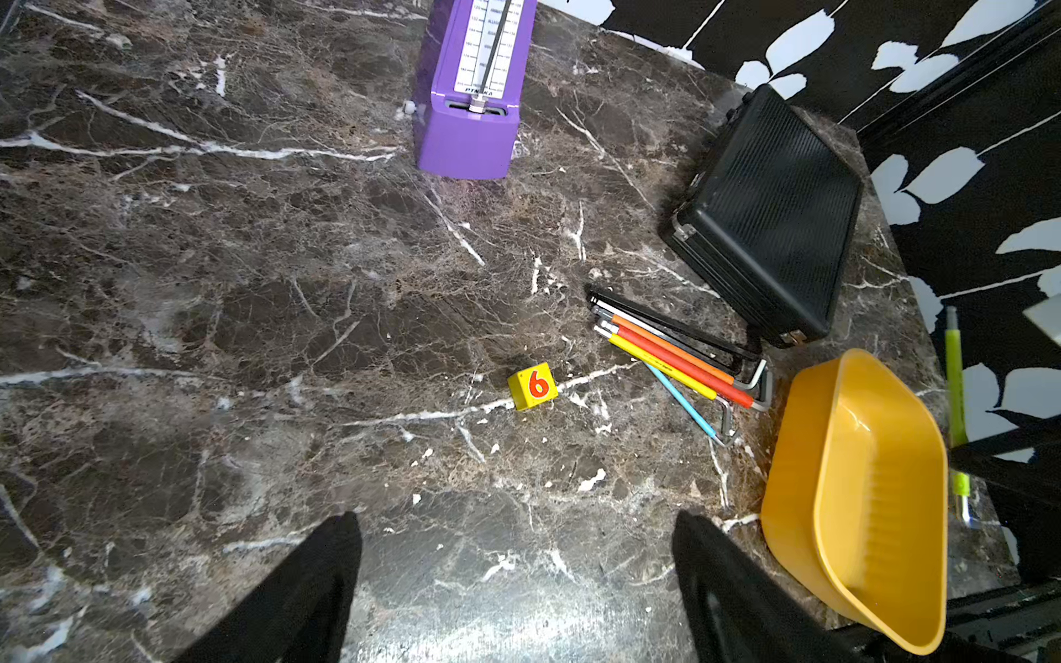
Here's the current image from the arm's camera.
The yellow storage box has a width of 19.1 cm.
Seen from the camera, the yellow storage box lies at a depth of 42.8 cm.
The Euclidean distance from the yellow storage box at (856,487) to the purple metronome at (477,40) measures 58.2 cm.
